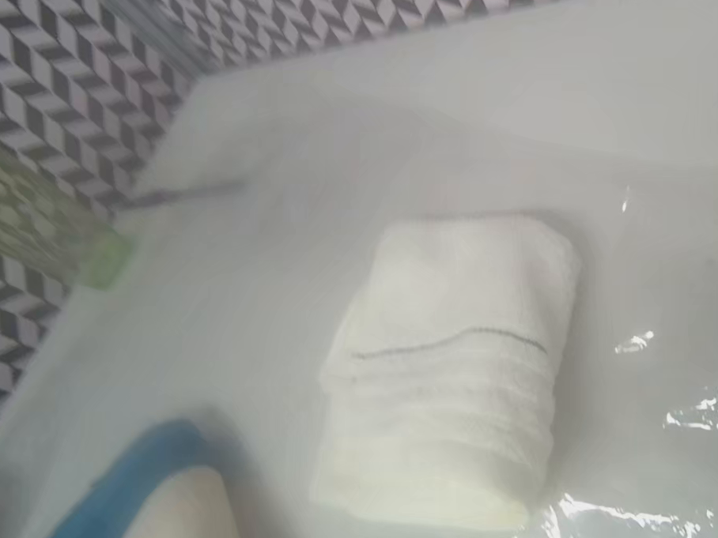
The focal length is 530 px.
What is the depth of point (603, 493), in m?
0.244
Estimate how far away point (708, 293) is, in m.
0.260
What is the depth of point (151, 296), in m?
0.498
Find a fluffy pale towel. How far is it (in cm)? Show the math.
Pixel: (443, 363)
Edge pixels: (418, 523), (467, 218)
Span in the image = sqrt((467 - 418)**2 + (523 - 218)**2) = 309 px
Physical span ~ 16.7 cm
Distance = focal length * physical span / span in the image = 530 * 16.7 / 309 = 28.6 cm
